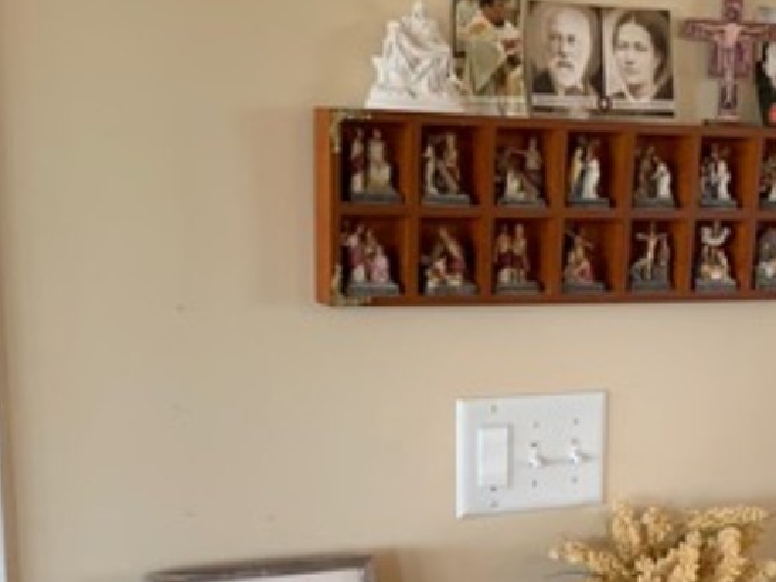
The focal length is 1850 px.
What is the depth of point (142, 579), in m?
1.618
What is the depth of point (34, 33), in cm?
153.2
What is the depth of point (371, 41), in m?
1.641
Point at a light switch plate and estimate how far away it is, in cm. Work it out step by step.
Pixel: (531, 452)
Edges: (456, 470), (606, 434)
Span in pixels = √((606 − 456)² + (470 − 434)²) = 154 px
Physical span ≈ 14.7 cm
Distance from the camera = focal length × physical span / span in pixels = 1850 × 14.7 / 154 = 176.6 cm
